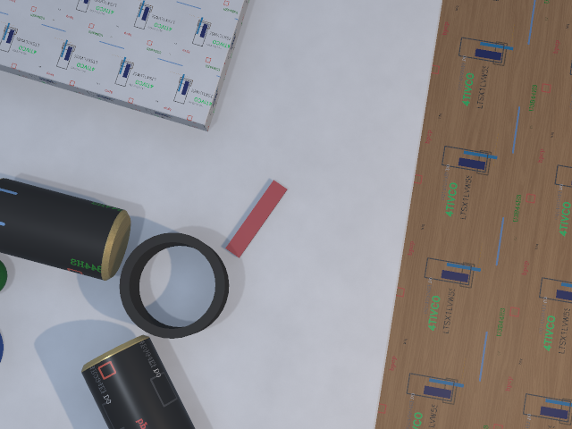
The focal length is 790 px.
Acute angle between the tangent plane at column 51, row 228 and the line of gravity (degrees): 89°
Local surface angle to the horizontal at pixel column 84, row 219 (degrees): 26°
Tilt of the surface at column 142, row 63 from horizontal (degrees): 0°
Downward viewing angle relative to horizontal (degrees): 84°
